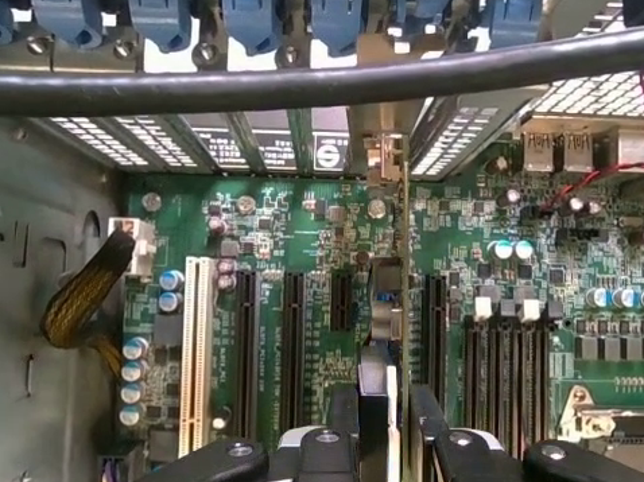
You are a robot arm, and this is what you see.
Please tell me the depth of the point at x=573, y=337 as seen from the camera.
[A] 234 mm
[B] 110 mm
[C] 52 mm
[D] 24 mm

A

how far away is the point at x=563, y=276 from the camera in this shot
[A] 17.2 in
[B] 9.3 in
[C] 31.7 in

B

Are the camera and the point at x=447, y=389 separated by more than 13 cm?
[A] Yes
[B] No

A

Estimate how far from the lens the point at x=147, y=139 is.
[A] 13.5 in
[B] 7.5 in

B

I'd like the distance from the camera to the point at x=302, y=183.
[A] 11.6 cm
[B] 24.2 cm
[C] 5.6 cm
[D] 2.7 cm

B

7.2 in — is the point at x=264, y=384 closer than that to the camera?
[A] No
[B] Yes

A

